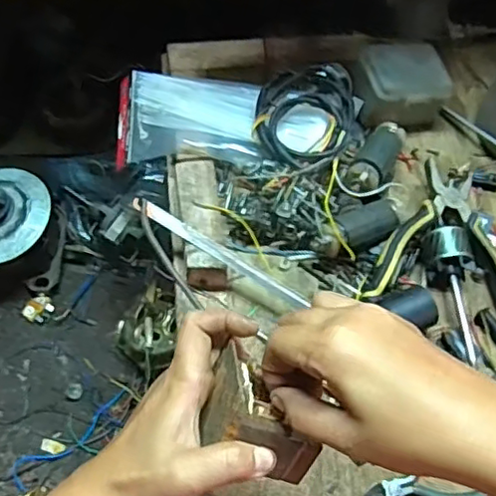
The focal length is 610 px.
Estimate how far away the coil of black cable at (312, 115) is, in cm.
61.7
